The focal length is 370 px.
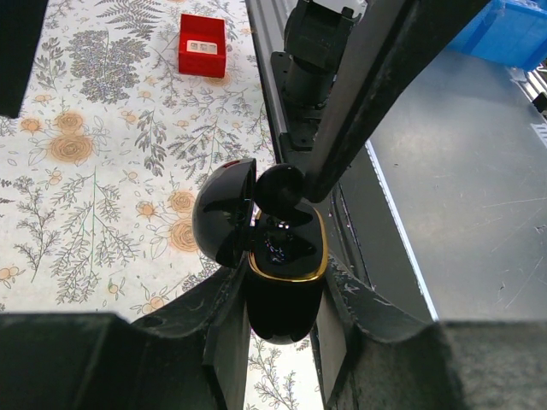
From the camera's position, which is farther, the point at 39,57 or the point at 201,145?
the point at 39,57

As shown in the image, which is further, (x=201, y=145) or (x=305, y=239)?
(x=201, y=145)

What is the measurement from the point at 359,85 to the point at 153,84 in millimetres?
472

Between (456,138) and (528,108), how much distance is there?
22.2 centimetres

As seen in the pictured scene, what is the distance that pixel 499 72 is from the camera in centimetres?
70.8

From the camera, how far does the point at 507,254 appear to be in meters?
0.45

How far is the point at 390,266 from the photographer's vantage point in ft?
1.33

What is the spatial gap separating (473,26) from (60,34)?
2.259ft

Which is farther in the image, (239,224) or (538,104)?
(538,104)

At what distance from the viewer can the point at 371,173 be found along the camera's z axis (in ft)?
1.58

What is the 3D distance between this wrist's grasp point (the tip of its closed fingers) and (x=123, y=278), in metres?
0.25

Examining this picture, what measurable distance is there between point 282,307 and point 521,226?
1.672 ft

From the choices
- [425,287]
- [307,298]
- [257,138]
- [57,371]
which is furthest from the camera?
[257,138]

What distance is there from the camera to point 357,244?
417mm

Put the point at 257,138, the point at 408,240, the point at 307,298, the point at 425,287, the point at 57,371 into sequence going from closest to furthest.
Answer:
the point at 57,371 < the point at 307,298 < the point at 425,287 < the point at 408,240 < the point at 257,138

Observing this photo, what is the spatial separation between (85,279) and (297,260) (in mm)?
303

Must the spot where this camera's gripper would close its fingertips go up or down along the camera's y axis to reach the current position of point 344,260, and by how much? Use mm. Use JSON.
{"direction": "down", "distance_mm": 42}

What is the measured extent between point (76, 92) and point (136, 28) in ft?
0.53

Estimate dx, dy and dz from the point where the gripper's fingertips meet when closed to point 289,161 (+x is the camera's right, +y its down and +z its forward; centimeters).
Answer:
(1.6, -7.5, 31.7)

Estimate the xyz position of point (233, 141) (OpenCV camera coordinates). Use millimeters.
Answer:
(-50, -81, 472)

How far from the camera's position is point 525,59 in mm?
710

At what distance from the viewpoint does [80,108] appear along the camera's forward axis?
45.5 cm

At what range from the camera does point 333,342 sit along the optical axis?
8.6 cm

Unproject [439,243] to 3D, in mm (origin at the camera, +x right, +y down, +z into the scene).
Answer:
(204, 47, 439)

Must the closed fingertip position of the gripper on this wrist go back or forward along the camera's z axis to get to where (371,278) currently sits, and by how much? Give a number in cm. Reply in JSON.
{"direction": "forward", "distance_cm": 24.4}

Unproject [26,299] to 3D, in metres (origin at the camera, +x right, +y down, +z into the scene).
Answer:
(-0.214, 0.082, 0.324)

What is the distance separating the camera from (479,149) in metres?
0.56
